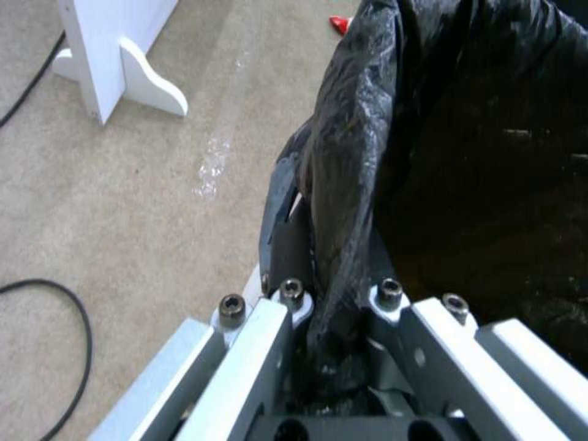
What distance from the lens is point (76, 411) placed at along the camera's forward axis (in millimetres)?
421

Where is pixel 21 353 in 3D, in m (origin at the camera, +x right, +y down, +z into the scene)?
(-0.397, 0.146, 0.436)

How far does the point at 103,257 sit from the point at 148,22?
0.47 m

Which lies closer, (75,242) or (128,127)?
(75,242)

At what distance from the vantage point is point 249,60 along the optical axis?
0.90 meters

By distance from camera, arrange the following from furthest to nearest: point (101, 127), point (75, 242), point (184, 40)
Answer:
point (184, 40) → point (101, 127) → point (75, 242)

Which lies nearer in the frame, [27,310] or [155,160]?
[27,310]

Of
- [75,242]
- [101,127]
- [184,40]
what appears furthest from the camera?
[184,40]

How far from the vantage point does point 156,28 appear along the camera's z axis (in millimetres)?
791

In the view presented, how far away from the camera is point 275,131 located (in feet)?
2.62

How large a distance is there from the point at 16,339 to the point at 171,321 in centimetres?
21.3

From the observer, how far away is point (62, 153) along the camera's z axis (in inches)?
23.40

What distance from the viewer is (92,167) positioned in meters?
0.60

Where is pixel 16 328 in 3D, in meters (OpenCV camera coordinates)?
(-0.414, 0.123, 0.448)

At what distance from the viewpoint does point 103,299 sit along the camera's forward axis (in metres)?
0.50

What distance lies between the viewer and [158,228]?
0.58m

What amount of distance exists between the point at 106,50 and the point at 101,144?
0.14m

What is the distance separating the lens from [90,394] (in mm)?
434

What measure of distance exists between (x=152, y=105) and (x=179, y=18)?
11.94 inches

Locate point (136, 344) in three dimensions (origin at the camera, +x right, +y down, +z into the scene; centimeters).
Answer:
(-25.1, 15.1, 48.1)

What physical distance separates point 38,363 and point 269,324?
0.53 m

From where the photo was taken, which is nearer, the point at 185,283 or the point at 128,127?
the point at 185,283

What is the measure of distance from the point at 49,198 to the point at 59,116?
166 mm
